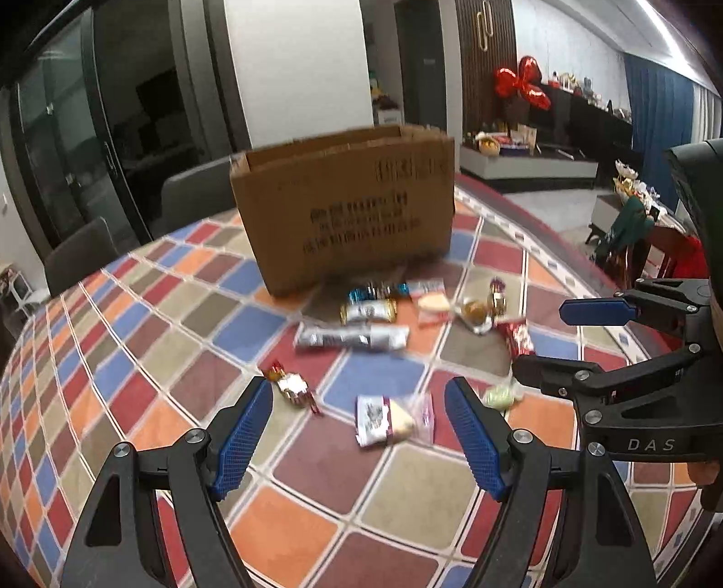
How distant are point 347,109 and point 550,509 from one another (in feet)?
4.707

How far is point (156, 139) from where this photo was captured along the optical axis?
1586 mm

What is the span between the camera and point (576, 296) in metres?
0.273

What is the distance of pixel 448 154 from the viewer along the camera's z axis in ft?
0.851

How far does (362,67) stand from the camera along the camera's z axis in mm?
985

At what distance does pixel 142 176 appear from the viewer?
171.9 cm

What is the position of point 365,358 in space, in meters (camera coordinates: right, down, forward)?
(0.004, 0.058, 0.248)

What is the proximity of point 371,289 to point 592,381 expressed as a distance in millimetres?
232

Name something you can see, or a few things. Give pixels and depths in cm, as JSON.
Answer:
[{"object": "counter", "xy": [134, 316], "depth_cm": 33.0}, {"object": "long silver bar", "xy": [351, 337], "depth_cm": 25.1}, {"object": "open cardboard box", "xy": [348, 216], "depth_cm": 27.7}, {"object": "red wrapper", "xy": [517, 337], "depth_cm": 22.4}]

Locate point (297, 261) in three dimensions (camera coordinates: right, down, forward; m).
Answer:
(-0.069, -0.035, 0.295)

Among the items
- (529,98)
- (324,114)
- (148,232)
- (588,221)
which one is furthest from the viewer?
(588,221)

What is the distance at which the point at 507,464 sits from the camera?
2.43 inches

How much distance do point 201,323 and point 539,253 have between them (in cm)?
46.0

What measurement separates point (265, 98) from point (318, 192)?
111.3 centimetres

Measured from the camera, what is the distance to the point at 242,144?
1068 millimetres

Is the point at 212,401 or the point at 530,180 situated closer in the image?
the point at 212,401

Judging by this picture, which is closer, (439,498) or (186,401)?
(439,498)

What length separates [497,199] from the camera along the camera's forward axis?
0.460 meters
